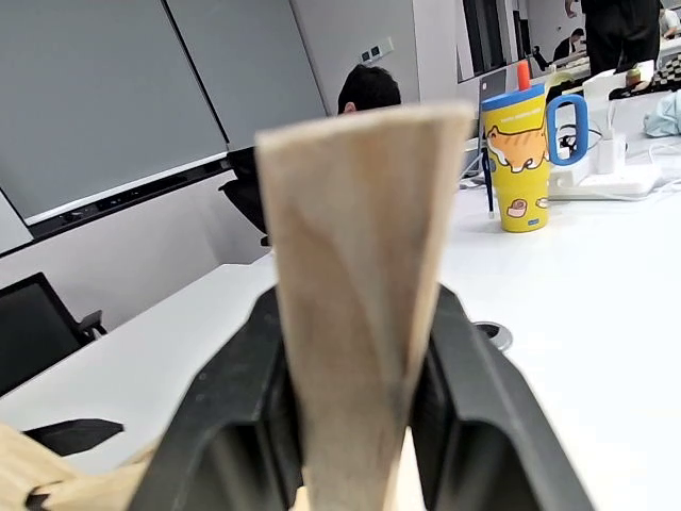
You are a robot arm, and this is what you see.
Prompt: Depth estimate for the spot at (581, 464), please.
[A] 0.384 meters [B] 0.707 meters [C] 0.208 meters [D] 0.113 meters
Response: [C]

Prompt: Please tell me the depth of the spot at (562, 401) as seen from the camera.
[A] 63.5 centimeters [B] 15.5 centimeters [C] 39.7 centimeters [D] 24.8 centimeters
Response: [D]

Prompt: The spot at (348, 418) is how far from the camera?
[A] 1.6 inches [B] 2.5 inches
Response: [B]

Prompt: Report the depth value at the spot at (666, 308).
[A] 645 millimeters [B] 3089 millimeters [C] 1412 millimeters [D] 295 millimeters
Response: [D]

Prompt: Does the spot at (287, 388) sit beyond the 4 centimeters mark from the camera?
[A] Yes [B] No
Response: [A]

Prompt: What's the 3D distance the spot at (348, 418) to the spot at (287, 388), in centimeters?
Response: 1.4 centimeters

